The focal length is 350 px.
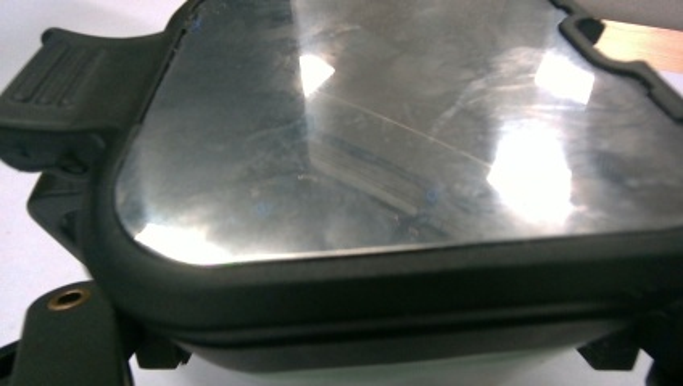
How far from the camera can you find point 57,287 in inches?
5.40

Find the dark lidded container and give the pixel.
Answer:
(387, 161)

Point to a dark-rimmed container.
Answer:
[387, 137]

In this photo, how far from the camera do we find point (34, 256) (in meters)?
0.147

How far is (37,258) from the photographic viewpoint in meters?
0.146

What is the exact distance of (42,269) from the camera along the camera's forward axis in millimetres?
143

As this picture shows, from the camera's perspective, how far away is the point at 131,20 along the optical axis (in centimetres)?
28.5
